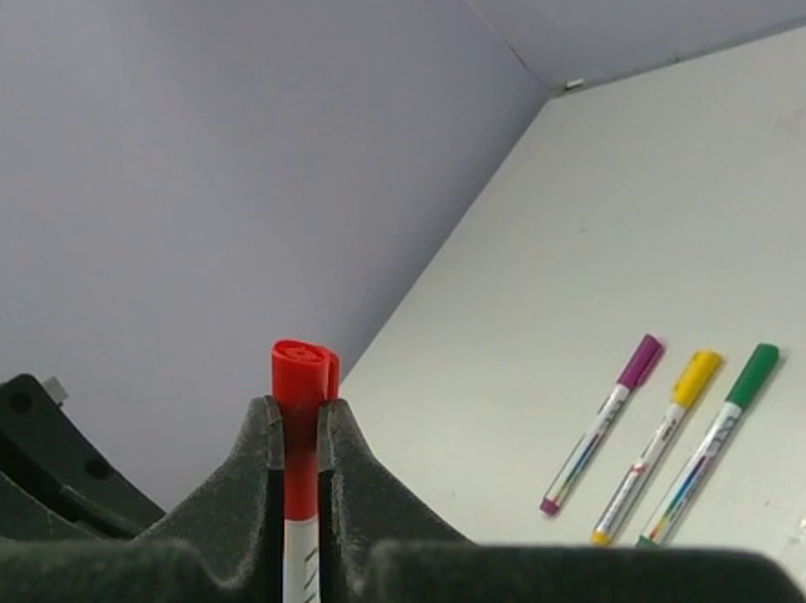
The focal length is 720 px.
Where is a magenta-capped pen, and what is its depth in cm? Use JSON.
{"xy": [644, 359], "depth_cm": 47.9}
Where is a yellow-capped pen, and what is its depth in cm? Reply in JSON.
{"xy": [704, 363], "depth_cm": 43.6}
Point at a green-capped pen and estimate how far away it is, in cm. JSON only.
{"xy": [761, 363], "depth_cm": 40.5}
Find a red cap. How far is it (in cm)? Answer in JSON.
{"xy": [307, 368], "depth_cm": 13.9}
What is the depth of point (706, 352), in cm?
43.9
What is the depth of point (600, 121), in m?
0.754
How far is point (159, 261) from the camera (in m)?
0.783
